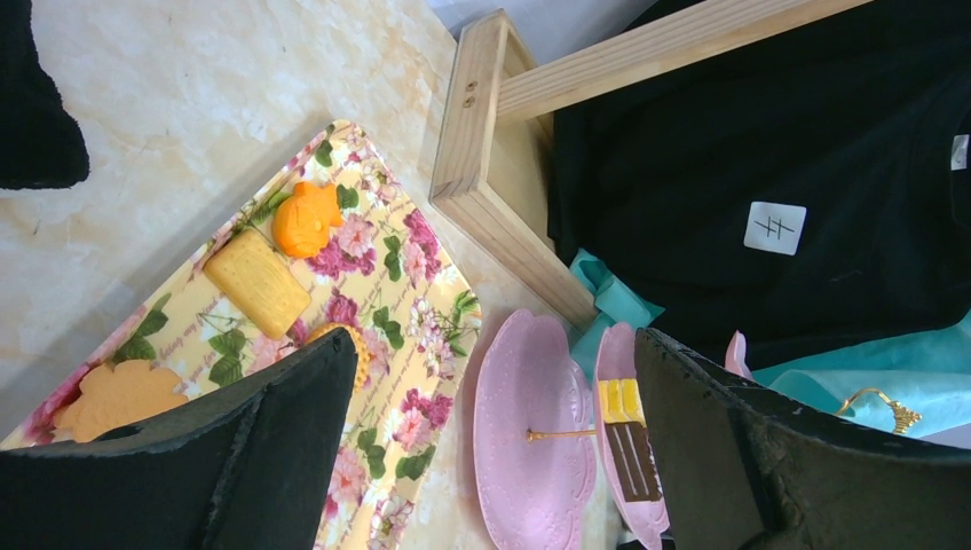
- would 5.3 centimetres of forward travel leave the gripper short of the yellow cake near (247, 272)
Format: JSON
- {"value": true}
- is the yellow cake near (247, 272) on the gripper's right side
Format: JSON
- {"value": false}
- left shift needed to align gripper with the pink cake stand near (534, 476)? Format: JSON
- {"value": false}
- please estimate depth for the pink cake stand near (534, 476)
Measure in centimeters. Format: JSON
- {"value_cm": 51.0}
- Where does the floral tray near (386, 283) sit, left or right, with respect to the gripper? Format: JSON
- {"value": "left"}
- Approach-axis distance from fingertips to the floral tray, please. Measure in centimeters. Format: JSON
- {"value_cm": 15.1}
